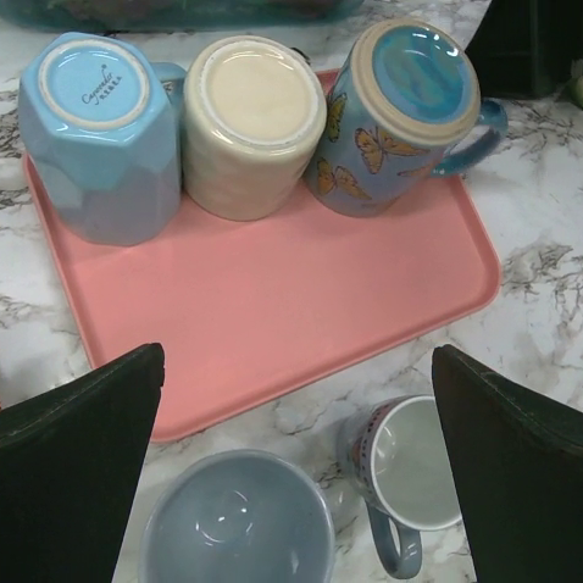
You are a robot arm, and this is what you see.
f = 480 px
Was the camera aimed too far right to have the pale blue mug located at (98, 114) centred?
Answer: yes
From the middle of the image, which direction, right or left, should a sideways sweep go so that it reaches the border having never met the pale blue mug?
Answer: right
